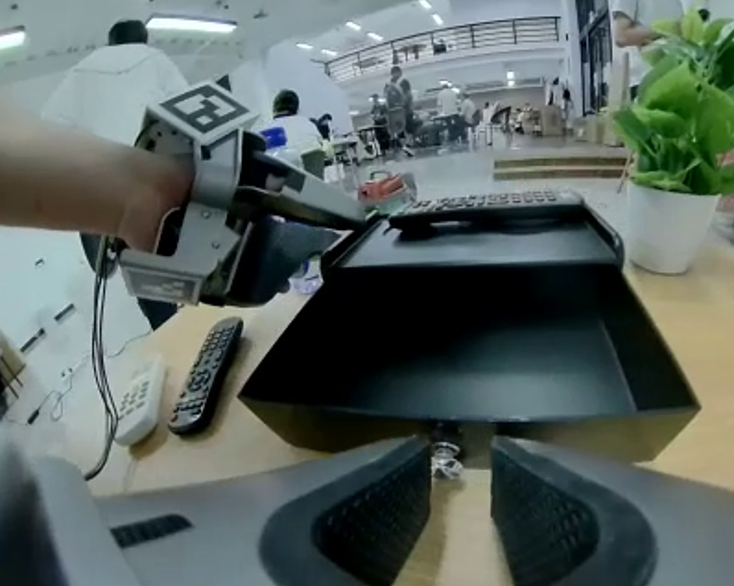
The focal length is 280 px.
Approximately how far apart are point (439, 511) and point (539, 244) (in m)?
0.195

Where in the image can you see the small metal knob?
(443,459)

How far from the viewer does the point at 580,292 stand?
0.164 m

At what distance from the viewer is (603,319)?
0.529 feet

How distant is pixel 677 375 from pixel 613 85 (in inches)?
176.34

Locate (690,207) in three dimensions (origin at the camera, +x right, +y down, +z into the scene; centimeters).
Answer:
(28.5, -8.6, 13.7)

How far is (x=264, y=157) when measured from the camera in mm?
204

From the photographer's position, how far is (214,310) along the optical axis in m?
0.454

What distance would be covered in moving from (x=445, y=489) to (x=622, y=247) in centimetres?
19.9

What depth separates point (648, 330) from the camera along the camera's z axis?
0.330 feet

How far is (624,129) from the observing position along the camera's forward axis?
19.9 cm

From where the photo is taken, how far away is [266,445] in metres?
0.199

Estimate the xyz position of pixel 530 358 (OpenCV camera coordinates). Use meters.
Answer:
(0.113, 0.047, 0.170)

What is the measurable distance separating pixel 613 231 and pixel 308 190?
9.19 inches

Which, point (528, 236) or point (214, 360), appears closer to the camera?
point (528, 236)

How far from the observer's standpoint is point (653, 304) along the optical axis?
0.550ft

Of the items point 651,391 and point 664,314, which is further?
point 664,314

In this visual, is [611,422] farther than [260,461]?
No
